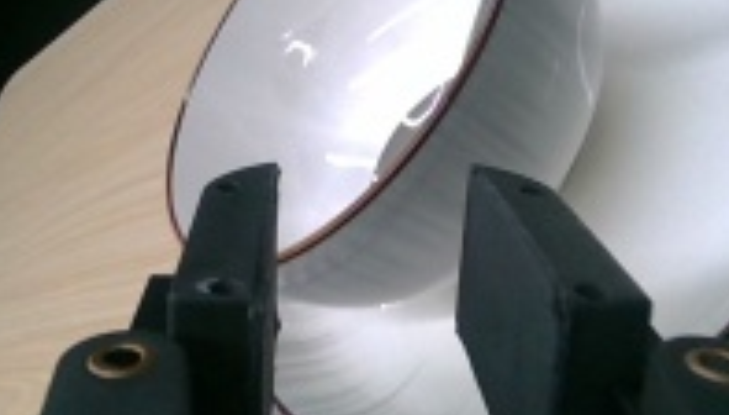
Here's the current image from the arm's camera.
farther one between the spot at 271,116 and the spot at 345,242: The spot at 271,116
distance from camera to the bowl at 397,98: 229 mm
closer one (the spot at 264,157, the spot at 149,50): The spot at 264,157
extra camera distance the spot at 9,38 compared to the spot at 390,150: 1166 mm
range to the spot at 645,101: 198 mm
